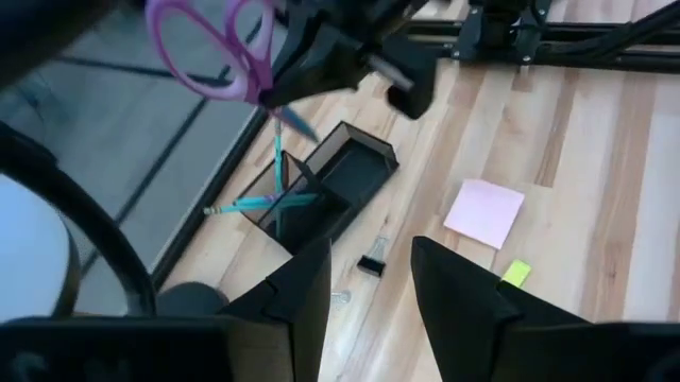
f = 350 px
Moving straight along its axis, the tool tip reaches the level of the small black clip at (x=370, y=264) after 298 mm.
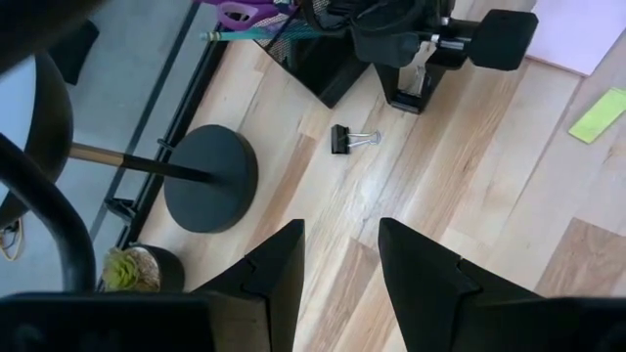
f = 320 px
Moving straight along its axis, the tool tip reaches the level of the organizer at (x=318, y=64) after 328 mm.
